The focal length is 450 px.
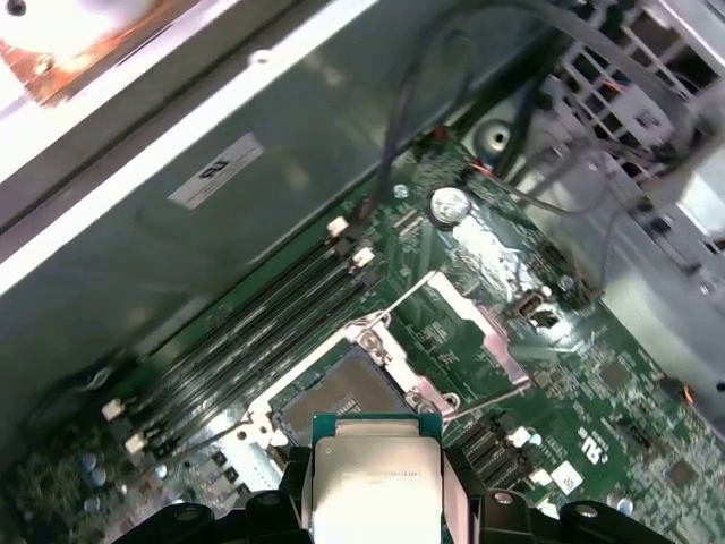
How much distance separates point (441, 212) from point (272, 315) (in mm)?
104

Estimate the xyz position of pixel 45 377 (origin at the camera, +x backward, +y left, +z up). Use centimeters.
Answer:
(-18.0, 12.9, -4.1)

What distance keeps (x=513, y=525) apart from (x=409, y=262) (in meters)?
0.157

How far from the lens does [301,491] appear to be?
0.389ft

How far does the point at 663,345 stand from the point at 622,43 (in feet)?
0.523

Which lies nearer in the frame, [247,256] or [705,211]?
[705,211]

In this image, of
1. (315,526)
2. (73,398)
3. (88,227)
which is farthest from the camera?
(73,398)

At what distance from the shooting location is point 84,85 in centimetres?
27.2

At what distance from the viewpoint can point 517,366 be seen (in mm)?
233

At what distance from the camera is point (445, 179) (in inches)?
9.69

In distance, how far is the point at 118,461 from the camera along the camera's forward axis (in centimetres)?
23.1

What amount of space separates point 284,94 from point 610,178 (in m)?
0.214

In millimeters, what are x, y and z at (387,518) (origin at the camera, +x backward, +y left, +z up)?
(-142, -8, -77)

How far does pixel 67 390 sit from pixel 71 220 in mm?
146

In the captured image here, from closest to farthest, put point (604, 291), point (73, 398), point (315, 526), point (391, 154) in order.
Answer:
point (315, 526) < point (391, 154) < point (73, 398) < point (604, 291)

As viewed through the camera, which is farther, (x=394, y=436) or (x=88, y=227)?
(x=394, y=436)

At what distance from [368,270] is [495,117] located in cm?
12.3

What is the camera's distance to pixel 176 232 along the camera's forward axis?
14.9 cm

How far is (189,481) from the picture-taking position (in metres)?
0.229

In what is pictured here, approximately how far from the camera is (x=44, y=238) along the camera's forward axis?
92mm

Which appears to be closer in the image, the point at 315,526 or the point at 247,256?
the point at 315,526

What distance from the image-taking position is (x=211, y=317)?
0.238 metres

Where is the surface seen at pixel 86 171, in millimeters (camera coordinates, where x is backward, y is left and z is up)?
(-93, 58, 22)
